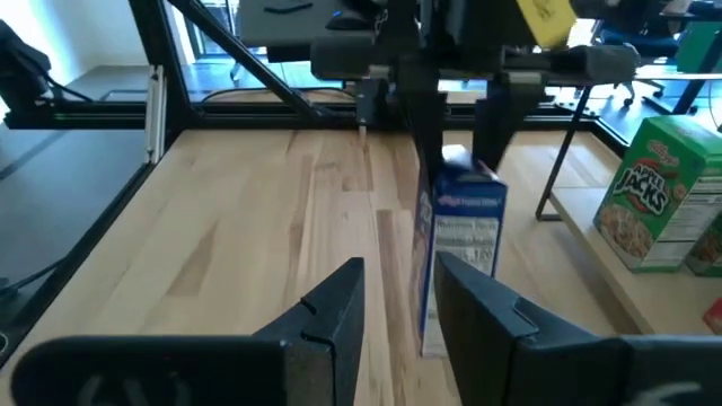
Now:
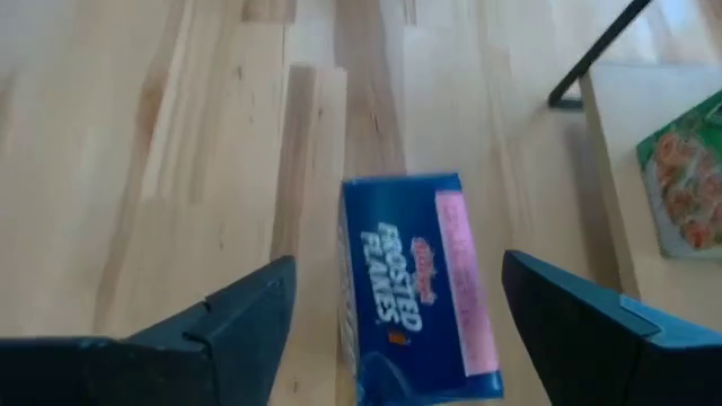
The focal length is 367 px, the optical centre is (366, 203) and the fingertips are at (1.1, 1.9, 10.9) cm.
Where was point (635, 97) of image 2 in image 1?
[582, 201]
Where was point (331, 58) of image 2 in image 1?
[399, 205]
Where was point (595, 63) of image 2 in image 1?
[553, 187]
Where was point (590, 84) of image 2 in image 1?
[555, 197]
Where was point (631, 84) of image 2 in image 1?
[578, 196]
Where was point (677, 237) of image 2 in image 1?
[631, 257]
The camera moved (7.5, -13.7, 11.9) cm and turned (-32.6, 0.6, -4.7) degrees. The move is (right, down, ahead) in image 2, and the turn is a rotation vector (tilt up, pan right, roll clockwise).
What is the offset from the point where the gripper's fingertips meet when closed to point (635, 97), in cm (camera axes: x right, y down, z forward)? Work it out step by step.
Match in image 1: (582, 201)
Lens distortion: small
Without the rotation = (582, 201) rotated by (32.6, -0.6, 4.7) degrees = (622, -10)
Shift in y = -10 - 97 = -107 px
Pixels from centre = -10 - 203 = -213 px
Depth = (focal length · move down - pixels from centre · move ahead) / shift = (367 · (-13.7) - (-213) · 11.9) / (-107) = (-5027.9 - (-2534.7)) / (-107) = -2493.2 / (-107) = 23.3 cm
Right of the camera ≈ 17.3 cm
Down from the camera ≈ -6.8 cm
Offset = (right, down, depth) - fingertips = (17.3, -6.8, 23.3) - (1.1, 1.9, 10.9) = (16.2, -8.7, 12.4) cm
Between the fingers? no
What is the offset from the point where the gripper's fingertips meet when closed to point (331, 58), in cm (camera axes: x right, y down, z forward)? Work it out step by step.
Match in image 1: (399, 205)
Lens distortion: small
Without the rotation = (399, 205) rotated by (32.6, -0.6, 4.7) degrees = (410, -25)
Shift in y = -25 - 58 = -83 px
Pixels from centre = -25 - 203 = -228 px
Depth = (focal length · move down - pixels from centre · move ahead) / shift = (367 · (-13.7) - (-228) · 11.9) / (-83) = (-5027.9 - (-2713.2)) / (-83) = -2314.7 / (-83) = 27.9 cm
Right of the camera = (x - centre x) · depth / focal length = (331 - 366) · 27.9 / 367 = -2.7 cm
Down from the camera = (y - centre y) · depth / focal length = (58 - 203) · 27.9 / 367 = -11.0 cm
Offset = (right, down, depth) - fingertips = (-2.7, -11.0, 27.9) - (1.1, 1.9, 10.9) = (-3.8, -12.9, 17.0) cm
Between the fingers? no
